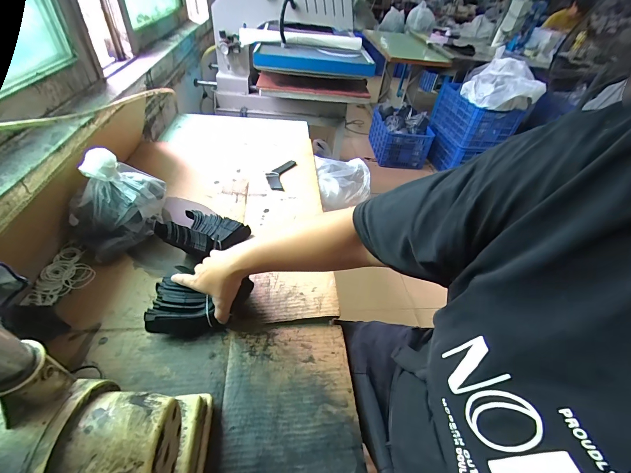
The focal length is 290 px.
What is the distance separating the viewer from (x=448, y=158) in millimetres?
2341

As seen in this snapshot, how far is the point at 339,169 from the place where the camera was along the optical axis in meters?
0.900

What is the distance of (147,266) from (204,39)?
1.599 metres

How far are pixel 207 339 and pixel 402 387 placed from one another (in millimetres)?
320

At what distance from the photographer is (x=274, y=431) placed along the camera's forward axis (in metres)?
0.410

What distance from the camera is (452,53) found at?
228.6cm

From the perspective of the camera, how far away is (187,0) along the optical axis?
1688 millimetres

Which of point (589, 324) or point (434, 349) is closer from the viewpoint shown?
point (589, 324)

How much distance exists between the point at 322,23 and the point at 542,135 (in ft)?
4.652

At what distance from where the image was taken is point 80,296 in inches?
20.88

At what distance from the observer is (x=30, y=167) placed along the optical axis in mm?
550

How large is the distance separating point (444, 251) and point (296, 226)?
18.76 inches

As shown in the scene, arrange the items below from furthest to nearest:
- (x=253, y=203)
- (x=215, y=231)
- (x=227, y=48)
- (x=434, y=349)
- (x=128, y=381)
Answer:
1. (x=227, y=48)
2. (x=253, y=203)
3. (x=215, y=231)
4. (x=128, y=381)
5. (x=434, y=349)

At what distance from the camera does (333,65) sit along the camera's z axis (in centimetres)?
118.3

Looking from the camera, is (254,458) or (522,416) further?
(254,458)

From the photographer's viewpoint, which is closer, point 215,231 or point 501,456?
point 501,456

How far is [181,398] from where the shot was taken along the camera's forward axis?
37.8 cm

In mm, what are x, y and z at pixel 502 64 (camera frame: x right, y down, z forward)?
(1276, -1177, 1990)

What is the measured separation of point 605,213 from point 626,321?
0.193 feet

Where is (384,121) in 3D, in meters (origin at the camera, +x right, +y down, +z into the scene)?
(0.563, -0.940, 2.372)

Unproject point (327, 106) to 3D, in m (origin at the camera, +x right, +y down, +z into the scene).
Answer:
(0.055, -0.606, 1.359)

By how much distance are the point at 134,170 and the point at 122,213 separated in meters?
0.102

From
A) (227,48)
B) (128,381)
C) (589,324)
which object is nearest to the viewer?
(589,324)
